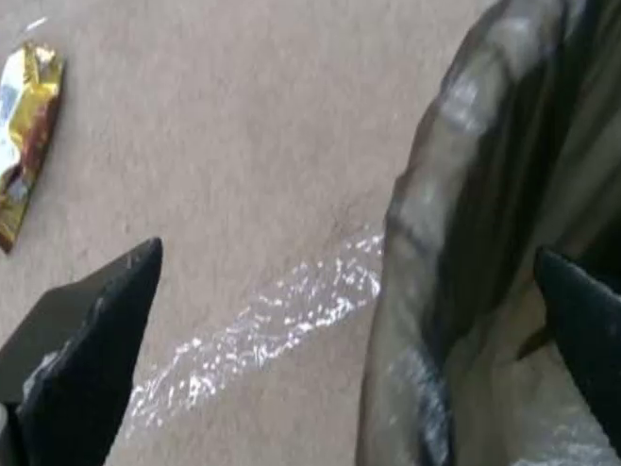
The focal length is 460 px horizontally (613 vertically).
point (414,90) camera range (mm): 437
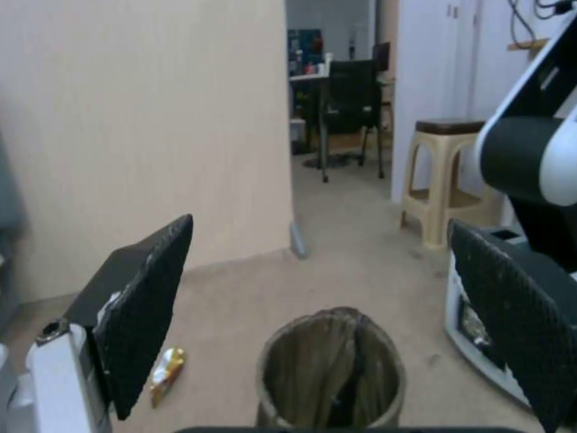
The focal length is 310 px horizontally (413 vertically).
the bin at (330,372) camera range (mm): 662
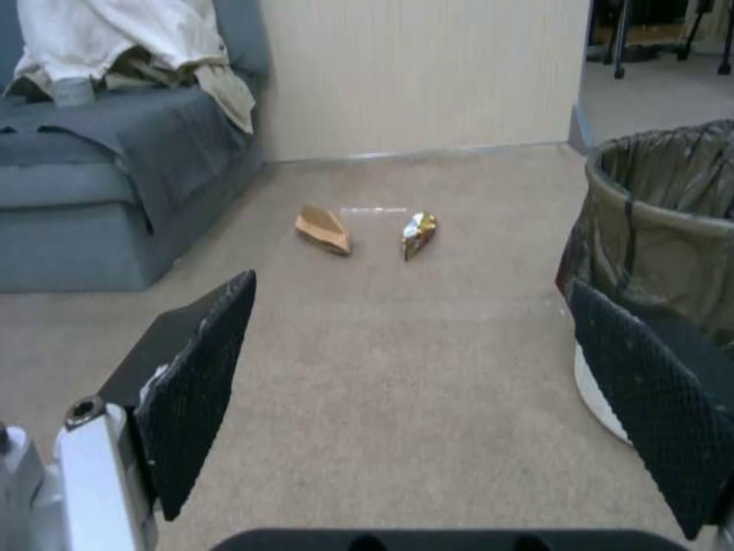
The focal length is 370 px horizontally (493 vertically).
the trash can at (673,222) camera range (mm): 361
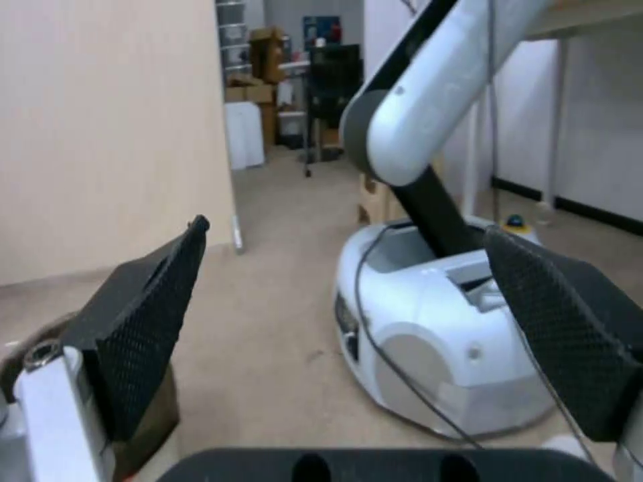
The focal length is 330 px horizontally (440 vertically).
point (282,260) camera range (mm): 1433
